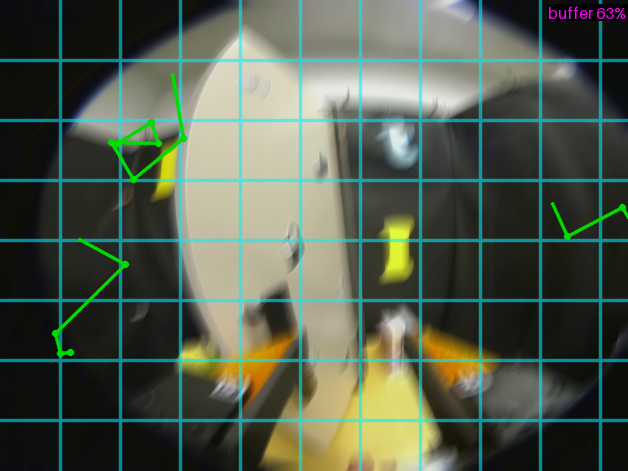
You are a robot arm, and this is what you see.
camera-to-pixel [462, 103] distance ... 0.921m
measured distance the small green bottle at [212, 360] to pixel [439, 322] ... 1.254m
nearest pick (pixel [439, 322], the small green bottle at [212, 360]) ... the small green bottle at [212, 360]
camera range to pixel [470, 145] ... 0.773m
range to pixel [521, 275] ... 0.549m
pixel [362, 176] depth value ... 0.978m
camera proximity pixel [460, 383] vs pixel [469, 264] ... pixel [460, 383]
